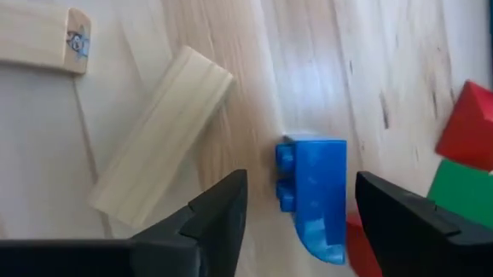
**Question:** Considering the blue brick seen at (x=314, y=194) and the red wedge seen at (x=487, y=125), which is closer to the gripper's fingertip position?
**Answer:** the blue brick

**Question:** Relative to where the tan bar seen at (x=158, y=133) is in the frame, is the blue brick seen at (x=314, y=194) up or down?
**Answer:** down

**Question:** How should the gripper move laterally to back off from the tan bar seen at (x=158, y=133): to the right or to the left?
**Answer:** right

